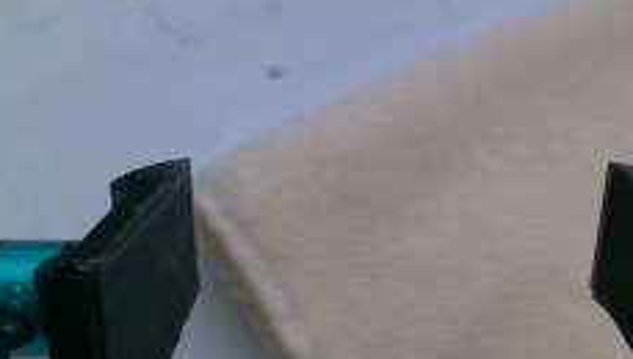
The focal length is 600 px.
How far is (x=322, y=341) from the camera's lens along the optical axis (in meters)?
0.160

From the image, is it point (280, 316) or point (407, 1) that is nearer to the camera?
point (280, 316)

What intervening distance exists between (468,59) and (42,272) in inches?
7.50

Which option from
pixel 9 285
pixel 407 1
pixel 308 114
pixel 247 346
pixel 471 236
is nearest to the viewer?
pixel 9 285

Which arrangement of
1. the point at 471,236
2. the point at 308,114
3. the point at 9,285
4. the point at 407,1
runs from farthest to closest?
the point at 407,1 > the point at 308,114 > the point at 471,236 > the point at 9,285

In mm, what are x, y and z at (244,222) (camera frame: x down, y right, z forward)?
(13, -21, 178)

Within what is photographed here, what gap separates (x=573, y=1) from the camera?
0.841 feet

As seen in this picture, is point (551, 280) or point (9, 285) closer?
point (9, 285)

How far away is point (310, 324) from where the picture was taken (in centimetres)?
16.3

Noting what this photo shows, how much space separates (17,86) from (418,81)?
136 millimetres

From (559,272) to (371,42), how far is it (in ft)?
0.351

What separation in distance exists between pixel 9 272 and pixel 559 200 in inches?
6.56

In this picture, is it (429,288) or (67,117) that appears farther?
(67,117)

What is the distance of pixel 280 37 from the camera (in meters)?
0.223

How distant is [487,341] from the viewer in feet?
0.541

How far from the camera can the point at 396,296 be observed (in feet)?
0.556

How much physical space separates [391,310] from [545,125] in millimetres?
95

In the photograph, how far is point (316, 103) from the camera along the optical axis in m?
0.207

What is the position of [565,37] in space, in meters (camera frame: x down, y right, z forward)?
(-0.059, 0.103, 0.242)

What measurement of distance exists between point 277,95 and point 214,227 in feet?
0.182

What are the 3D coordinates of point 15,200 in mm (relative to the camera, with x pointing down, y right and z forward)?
(6, -86, 175)

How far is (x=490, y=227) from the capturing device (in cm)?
18.6

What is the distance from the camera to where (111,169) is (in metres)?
0.183
